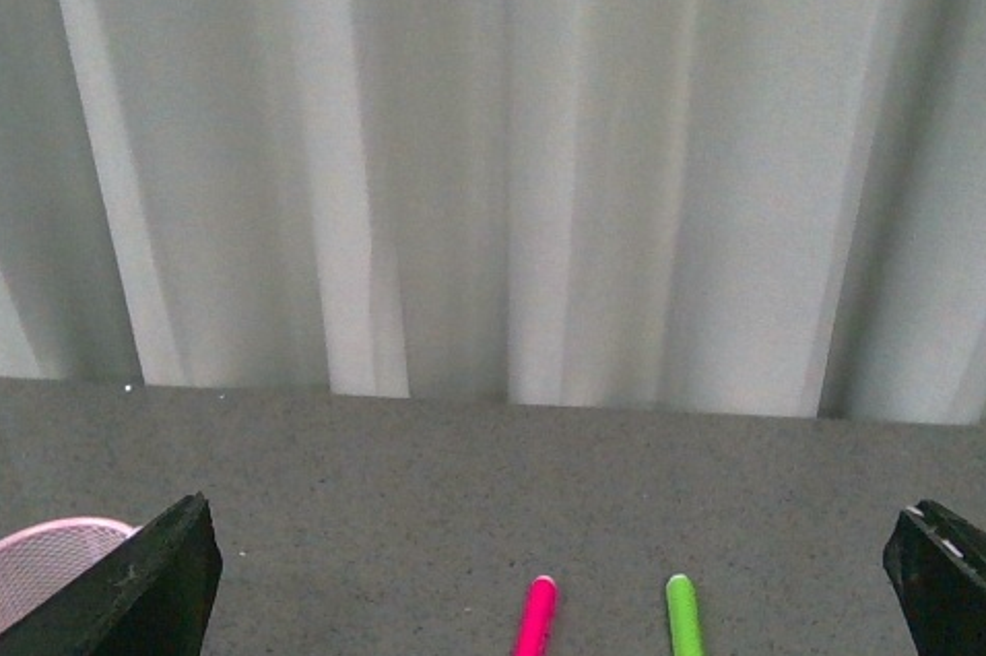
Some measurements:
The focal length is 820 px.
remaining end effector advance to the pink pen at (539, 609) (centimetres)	24
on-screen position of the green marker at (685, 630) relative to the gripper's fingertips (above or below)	below
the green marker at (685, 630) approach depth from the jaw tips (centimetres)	22
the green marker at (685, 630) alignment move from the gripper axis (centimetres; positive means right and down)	(10, 28)
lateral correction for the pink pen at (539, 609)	right
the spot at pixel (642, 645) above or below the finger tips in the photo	below
